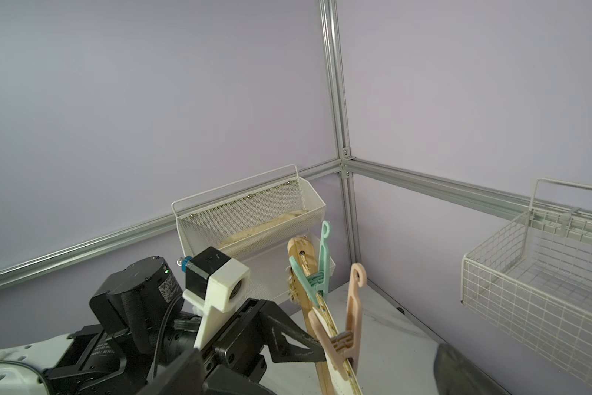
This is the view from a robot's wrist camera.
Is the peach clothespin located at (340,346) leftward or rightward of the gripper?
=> right
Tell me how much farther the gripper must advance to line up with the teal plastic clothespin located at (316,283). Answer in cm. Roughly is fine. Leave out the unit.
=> 11
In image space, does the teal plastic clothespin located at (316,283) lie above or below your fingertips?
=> above
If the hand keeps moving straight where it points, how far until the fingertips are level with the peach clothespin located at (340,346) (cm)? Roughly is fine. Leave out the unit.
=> 5
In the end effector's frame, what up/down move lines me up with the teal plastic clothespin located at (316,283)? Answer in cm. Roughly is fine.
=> down 6
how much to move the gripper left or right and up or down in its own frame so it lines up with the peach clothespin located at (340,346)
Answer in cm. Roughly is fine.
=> right 2; down 6
